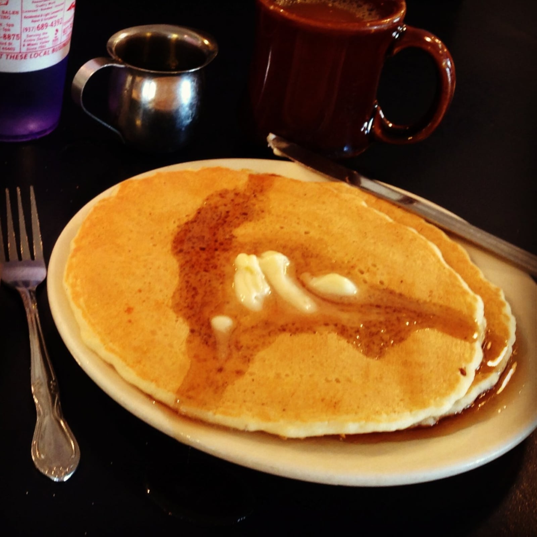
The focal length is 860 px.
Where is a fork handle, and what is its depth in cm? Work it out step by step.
Pixel: (47, 406)
Edge pixels: (28, 290), (60, 480)
Size in the image = √((60 - 28)² + (480 - 290)²) = 193 px
Physical size ≈ 8.1 cm
Depth = focal length · physical size / size in the image = 860 · 8.1 / 193 = 36.1 cm
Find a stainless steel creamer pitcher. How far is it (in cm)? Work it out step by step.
Pixel: (152, 84)
Edge pixels: (123, 140), (183, 27)
Size in the image = √((183 - 123)² + (140 - 27)²) = 128 px
Physical size ≈ 7.5 cm
Depth = focal length · physical size / size in the image = 860 · 7.5 / 128 = 50.4 cm
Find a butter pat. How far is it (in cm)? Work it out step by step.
Pixel: (284, 281)
Edge pixels: (263, 253), (309, 312)
Size in the image = √((309 - 263)² + (312 - 253)²) = 75 px
Physical size ≈ 3.5 cm
Depth = focal length · physical size / size in the image = 860 · 3.5 / 75 = 40.1 cm
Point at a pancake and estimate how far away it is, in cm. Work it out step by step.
Pixel: (280, 342)
Edge pixels: (71, 255), (480, 355)
Size in the image = √((480 - 71)² + (355 - 255)²) = 421 px
Physical size ≈ 19.2 cm
Depth = focal length · physical size / size in the image = 860 · 19.2 / 421 = 39.2 cm
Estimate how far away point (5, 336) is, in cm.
39.5
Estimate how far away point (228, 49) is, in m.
0.685
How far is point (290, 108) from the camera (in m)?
0.500
